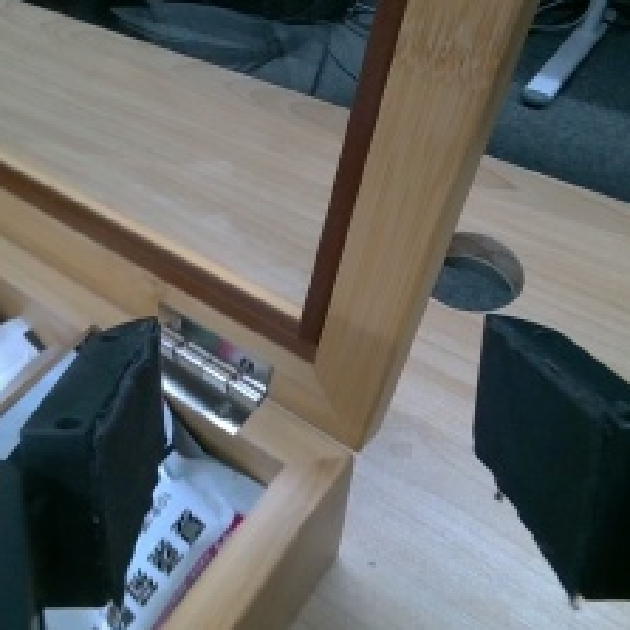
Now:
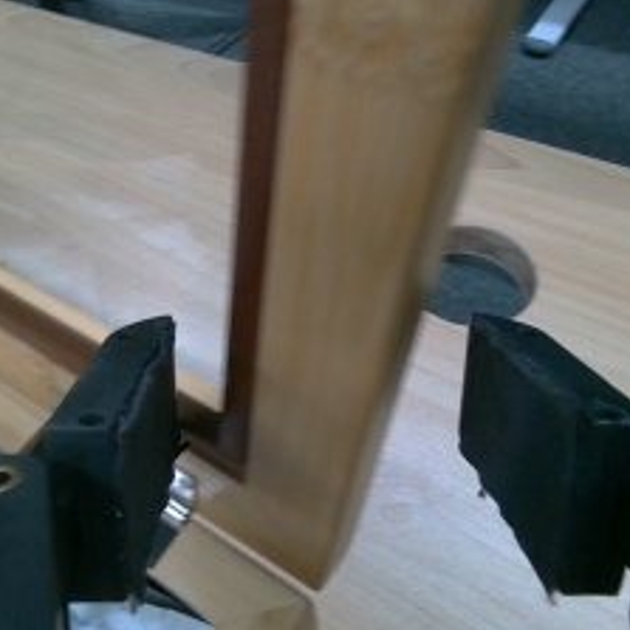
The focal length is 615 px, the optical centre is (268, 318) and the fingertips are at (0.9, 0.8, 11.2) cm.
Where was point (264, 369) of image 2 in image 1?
[334, 301]
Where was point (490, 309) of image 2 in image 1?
[491, 304]
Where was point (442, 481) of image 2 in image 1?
[440, 429]
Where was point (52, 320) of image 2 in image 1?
[166, 252]
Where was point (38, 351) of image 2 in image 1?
[153, 274]
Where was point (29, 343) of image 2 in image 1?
[147, 267]
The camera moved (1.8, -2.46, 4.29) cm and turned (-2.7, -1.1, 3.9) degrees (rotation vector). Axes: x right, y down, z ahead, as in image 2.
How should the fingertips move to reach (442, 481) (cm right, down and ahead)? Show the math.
Match in image 1: (440, 429)
Lens distortion: small
Corrected for the turn = (440, 429) rotated by (2.7, 1.1, -3.9) degrees = (458, 388)
Disparity in y = 388 − 481 = -93 px
Pixels from centre = 388 − 318 = 70 px
Depth = (focal length × move down − pixels from centre × move ahead) / disparity = (615 × (-2.46) − 70 × 4.29) / (-93) = (-1512.9 − 300.3) / (-93) = -1813.2 / (-93) = 19.5 cm
Right of the camera = (x − centre x) × depth / focal length = (442 − 268) × 19.5 / 615 = 5.5 cm
Down from the camera = (y − centre y) × depth / focal length = (481 − 318) × 19.5 / 615 = 5.2 cm
From the fingertips = (right, down, depth) − fingertips = (5.5, 5.2, 19.5) − (0.9, 0.8, 11.2) = (4.6, 4.4, 8.3) cm
Is that point where the fingertips would close? no
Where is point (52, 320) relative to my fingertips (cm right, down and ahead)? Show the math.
Match in image 1: (166, 252)
Lens distortion: small
Corrected for the turn = (166, 252) rotated by (2.7, 1.1, -3.9) degrees = (172, 230)
Disparity in x = 172 − 52 = 120 px
Pixels from centre = 172 − 268 = -96 px
Depth = (focal length × move right − pixels from centre × move ahead) / disparity = (615 × 1.8 − (-96) × 4.29) / 120 = (1107 − (-411.84)) / 120 = 1518.84 / 120 = 12.7 cm
Right of the camera = (x − centre x) × depth / focal length = (52 − 268) × 12.7 / 615 = -4.5 cm
Down from the camera = (y − centre y) × depth / focal length = (320 − 318) × 12.7 / 615 = 0.0 cm
From the fingertips = (right, down, depth) − fingertips = (-4.5, 0.0, 12.7) − (0.9, 0.8, 11.2) = (-5.4, -0.8, 1.5) cm
Is that point where the fingertips would close? no
